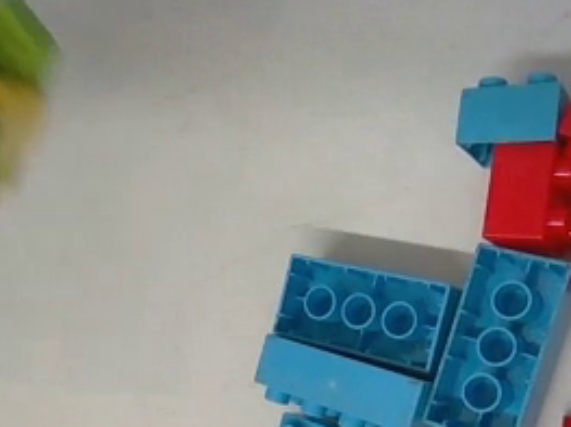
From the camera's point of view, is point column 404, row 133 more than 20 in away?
No

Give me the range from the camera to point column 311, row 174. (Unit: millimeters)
Estimated at 360 mm.

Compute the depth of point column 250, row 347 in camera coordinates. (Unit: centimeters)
I'd say 35.5 cm.

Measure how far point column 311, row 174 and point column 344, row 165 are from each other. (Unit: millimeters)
They're about 15 mm apart.

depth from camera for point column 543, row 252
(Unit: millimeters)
I'd estimate 293 mm.

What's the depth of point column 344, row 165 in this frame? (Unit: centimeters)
Approximately 35.3 cm.

